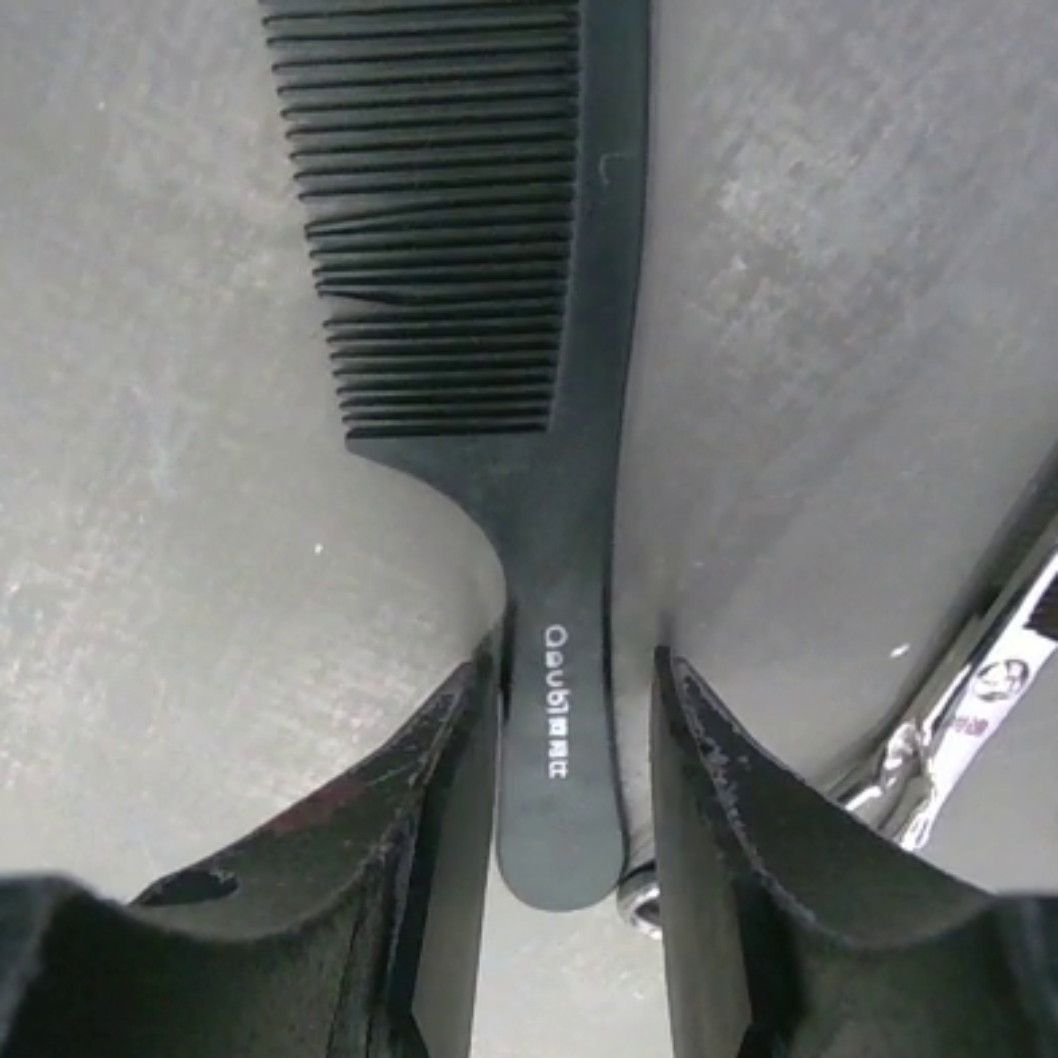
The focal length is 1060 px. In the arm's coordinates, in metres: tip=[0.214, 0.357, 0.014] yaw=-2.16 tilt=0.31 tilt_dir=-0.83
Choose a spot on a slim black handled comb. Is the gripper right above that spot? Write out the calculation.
Slim black handled comb: pixel (453, 22)
Going straight down, the gripper lands at: (573, 674)
Offset right in the picture ≈ -0.011 m
Offset up in the picture ≈ 0.084 m
Picture right, in the arm's axes = (cos(yaw), sin(yaw)) = (cos(-2.16), sin(-2.16)) = (-0.556, -0.831)
Picture up, in the arm's axes = (-sin(yaw), cos(yaw)) = (0.831, -0.556)
Move = offset right × picture right + offset up × picture up = -0.011 × (-0.556, -0.831) + 0.084 × (0.831, -0.556) = (0.076, -0.038) m
Goal = tip + move = (0.214, 0.357) + (0.076, -0.038) = (0.290, 0.319) m
Length of the move = √(0.076² + (-0.038)²) = 0.085 m
Lined up (within 0.02 m)? 0.085 ≥ 0.02, so no
